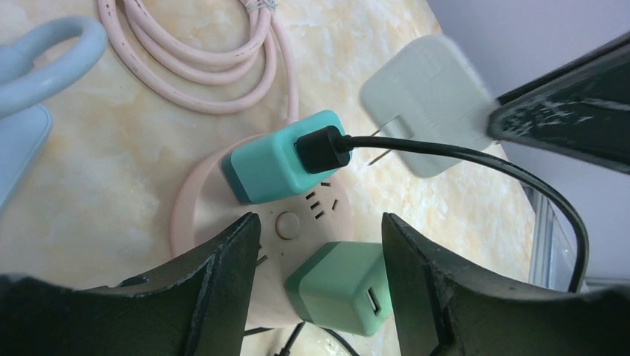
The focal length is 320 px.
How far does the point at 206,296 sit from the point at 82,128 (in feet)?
0.369

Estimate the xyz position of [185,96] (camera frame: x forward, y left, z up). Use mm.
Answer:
(170, 72, 44)

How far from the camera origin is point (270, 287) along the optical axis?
0.156 metres

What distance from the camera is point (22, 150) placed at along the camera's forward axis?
106 millimetres

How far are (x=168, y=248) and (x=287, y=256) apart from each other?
0.058m

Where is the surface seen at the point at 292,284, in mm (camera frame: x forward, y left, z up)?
(158, 14, -52)

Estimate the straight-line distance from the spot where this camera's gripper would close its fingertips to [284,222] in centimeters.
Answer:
2.6

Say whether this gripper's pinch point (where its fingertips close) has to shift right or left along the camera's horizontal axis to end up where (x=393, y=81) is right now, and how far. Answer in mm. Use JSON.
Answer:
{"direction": "right", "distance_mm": 38}

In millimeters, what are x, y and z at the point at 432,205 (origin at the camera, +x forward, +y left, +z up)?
(326, -114, -28)

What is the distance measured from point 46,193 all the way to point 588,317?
17.0cm

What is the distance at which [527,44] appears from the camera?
0.441 meters

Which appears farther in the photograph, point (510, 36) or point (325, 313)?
point (510, 36)

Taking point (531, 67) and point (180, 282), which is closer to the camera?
point (180, 282)

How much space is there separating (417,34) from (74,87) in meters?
0.341

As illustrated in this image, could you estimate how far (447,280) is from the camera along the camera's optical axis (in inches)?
2.88

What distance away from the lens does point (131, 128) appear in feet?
0.505

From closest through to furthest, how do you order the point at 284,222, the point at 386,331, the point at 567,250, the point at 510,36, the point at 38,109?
the point at 38,109, the point at 284,222, the point at 386,331, the point at 510,36, the point at 567,250

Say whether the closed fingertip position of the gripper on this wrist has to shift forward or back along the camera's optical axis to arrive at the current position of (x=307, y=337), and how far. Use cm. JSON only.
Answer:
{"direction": "forward", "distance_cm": 5.2}

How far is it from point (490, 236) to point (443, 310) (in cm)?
39.1

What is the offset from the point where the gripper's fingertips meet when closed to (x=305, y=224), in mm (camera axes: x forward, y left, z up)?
(28, 8, -6)

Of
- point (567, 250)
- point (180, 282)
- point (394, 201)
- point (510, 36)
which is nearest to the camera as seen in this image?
point (180, 282)

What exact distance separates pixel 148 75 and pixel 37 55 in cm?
4.5

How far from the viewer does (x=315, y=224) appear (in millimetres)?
182

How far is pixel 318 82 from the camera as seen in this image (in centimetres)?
24.6

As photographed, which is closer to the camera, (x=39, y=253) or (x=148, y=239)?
(x=39, y=253)

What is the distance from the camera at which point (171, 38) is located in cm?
16.7

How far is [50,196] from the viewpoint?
130mm
